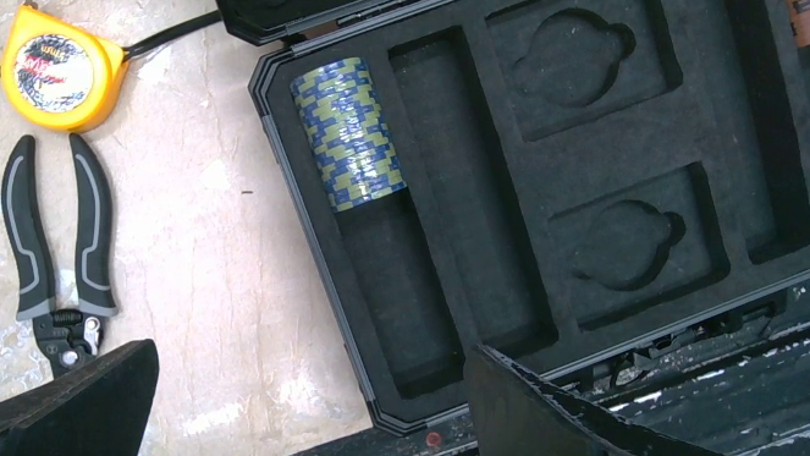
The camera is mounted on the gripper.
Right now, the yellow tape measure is twenty-three centimetres from the gripper tips.
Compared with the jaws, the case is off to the right.
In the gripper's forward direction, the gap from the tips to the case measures sixteen centimetres.
